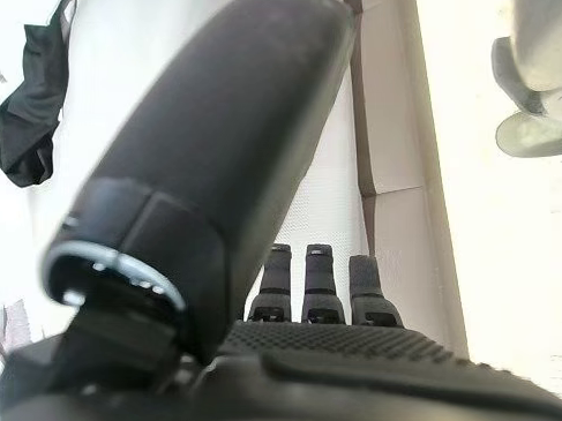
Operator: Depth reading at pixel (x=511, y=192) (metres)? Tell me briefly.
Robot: In camera coordinates, pixel (x=511, y=192) has a depth of 0.562 m.
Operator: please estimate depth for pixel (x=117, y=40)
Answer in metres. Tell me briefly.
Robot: Measured from the camera, pixel (x=117, y=40) is 0.458 m away.
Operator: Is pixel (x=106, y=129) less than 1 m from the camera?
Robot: yes
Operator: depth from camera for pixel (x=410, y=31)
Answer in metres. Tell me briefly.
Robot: From where the picture was taken, pixel (x=410, y=31) is about 0.458 m away.
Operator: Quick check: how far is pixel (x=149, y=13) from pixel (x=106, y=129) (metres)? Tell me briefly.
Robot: The estimated distance from pixel (x=106, y=129) to pixel (x=149, y=13) is 0.157 m.
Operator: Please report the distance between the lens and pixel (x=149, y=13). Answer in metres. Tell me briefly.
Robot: From the viewpoint of this photo, pixel (x=149, y=13) is 0.434 m away.
